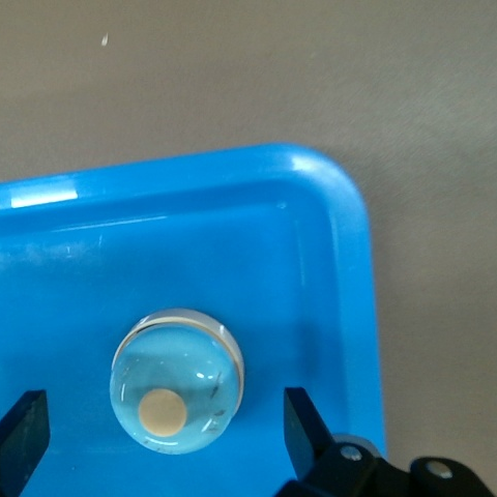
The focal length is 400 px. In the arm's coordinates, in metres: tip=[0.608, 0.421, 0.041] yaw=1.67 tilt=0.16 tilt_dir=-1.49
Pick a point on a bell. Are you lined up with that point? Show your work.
Bell: pixel (175, 380)
Going straight down, the gripper lands at: (165, 395)
Gap right in the image ≈ 0.004 m
Gap up in the image ≈ 0.006 m
Image right, in the arm's axes = (cos(yaw), sin(yaw)) = (cos(1.67), sin(1.67)) = (-0.099, 0.995)
Image up, in the arm's axes = (-sin(yaw), cos(yaw)) = (-0.995, -0.099)
Move = gap right * image right + gap up * image up = 0.004 * (-0.099, 0.995) + 0.006 * (-0.995, -0.099) = (-0.006, 0.003) m
Goal = tip + move = (0.608, 0.421) + (-0.006, 0.003) = (0.602, 0.424) m
Length of the move = sqrt((-0.006)^2 + 0.003^2) = 0.007 m
Lined up (within 0.02 m)? 0.007 < 0.02, so yes
